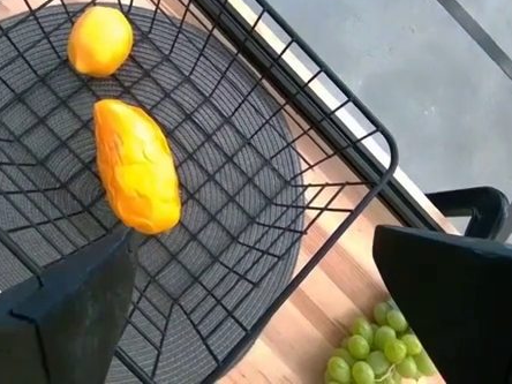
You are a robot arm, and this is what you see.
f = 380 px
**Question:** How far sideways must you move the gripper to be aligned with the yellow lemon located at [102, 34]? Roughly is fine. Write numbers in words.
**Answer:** left: five inches

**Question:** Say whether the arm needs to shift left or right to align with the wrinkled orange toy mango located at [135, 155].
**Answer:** left

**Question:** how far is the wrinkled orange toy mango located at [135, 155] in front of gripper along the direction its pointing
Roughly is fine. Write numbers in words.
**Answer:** seven inches

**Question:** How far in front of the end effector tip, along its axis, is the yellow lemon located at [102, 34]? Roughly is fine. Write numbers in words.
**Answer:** ten inches

